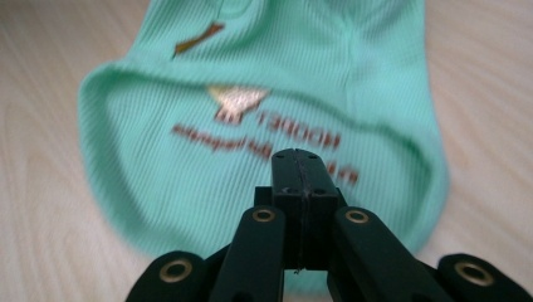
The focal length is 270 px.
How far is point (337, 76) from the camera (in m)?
0.16
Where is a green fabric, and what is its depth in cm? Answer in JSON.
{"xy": [332, 53], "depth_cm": 16.5}
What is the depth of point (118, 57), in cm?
17.2
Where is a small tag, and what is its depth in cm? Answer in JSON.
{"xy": [239, 98], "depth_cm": 15.4}
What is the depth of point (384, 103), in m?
0.15
